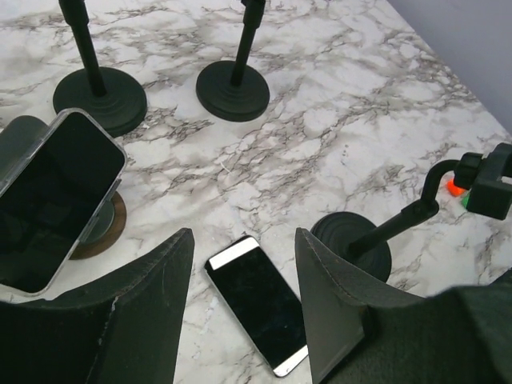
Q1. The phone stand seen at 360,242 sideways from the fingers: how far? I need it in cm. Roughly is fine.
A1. right by 13

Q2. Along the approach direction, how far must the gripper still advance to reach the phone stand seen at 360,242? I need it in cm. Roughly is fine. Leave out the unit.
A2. 11

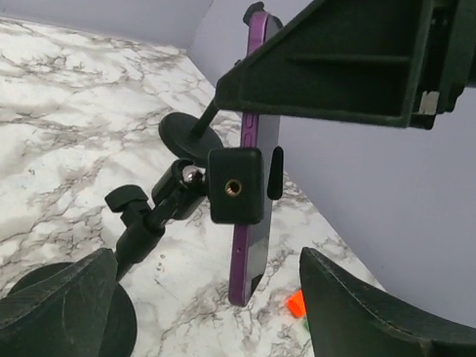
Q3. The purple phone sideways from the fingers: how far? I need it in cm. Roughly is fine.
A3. right by 2

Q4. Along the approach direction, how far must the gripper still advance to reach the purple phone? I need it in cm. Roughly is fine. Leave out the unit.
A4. 6

